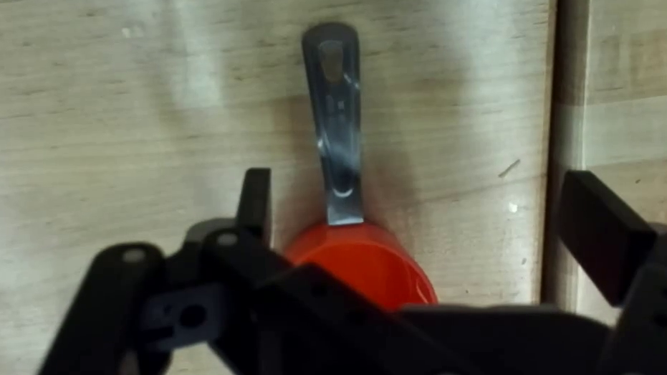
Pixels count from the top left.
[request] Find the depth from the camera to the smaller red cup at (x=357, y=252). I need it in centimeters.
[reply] I'd estimate 20 cm.
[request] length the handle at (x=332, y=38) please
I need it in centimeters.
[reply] 7 cm.
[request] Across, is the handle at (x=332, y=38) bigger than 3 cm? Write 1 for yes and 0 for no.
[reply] 0
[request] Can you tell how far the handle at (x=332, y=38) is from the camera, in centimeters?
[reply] It's 19 cm away.
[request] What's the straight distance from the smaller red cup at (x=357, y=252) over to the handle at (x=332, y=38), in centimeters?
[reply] Just about 8 cm.
